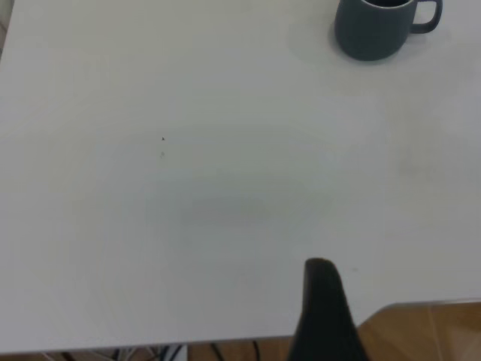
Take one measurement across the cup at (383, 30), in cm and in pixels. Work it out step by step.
Actual span ≈ 12.7 cm
Opposite edges: (334, 30), (432, 30)
Apparent span = 432 - 334 = 98 px
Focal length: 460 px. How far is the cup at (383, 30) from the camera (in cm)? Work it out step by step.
Depth = focal length * actual span / apparent span = 460 * 12.7 / 98 = 59.6 cm
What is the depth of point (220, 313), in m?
0.46
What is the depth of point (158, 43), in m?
0.62
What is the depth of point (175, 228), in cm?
50.5
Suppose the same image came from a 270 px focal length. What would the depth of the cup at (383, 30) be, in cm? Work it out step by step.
Depth = focal length * actual span / apparent span = 270 * 12.7 / 98 = 35.0 cm
